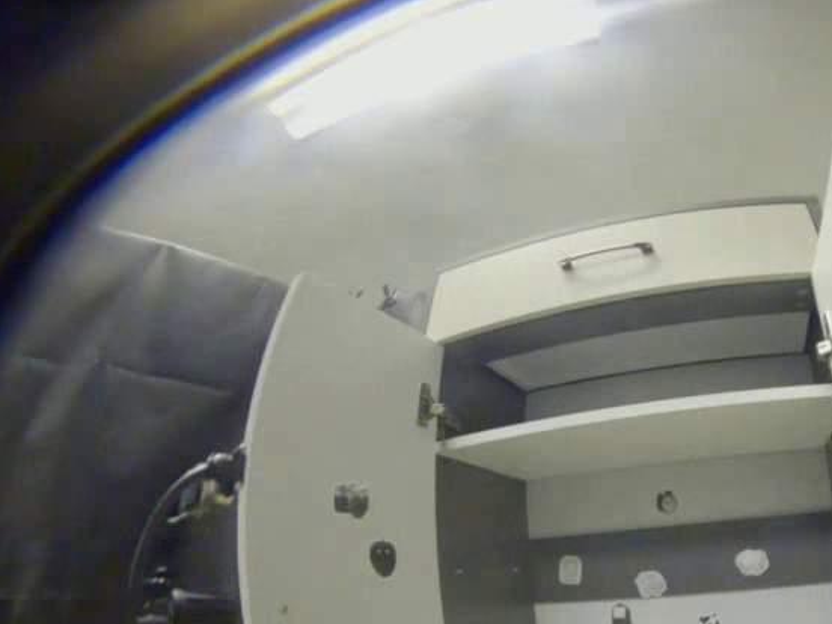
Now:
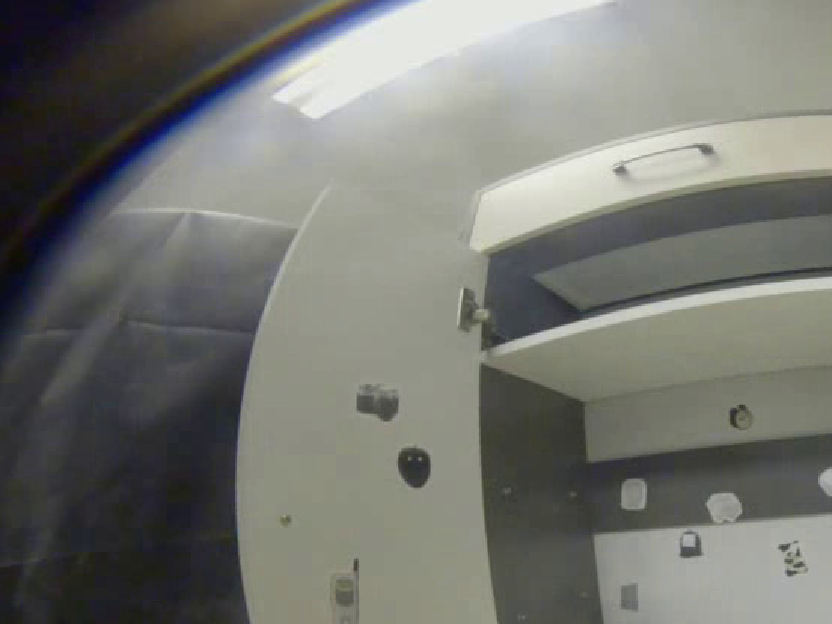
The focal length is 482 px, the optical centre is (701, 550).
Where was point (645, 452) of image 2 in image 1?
[581, 532]
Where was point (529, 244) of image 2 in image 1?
[482, 337]
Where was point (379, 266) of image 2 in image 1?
[350, 369]
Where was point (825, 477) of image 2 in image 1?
[741, 557]
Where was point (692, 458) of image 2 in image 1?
[623, 539]
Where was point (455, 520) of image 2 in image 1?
[418, 604]
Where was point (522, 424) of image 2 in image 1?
[471, 505]
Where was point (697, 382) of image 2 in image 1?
[628, 467]
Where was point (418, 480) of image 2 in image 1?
[386, 570]
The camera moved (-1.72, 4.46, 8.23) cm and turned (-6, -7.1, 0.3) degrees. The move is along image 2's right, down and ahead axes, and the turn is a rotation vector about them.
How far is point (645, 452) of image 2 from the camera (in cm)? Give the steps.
Match in image 1: (581, 532)
Lens distortion: too large to triangulate
Estimated depth ≈ 67.3 cm
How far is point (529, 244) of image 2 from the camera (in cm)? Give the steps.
Match in image 1: (482, 337)
Lens distortion: too large to triangulate
Estimated depth ≈ 43.6 cm
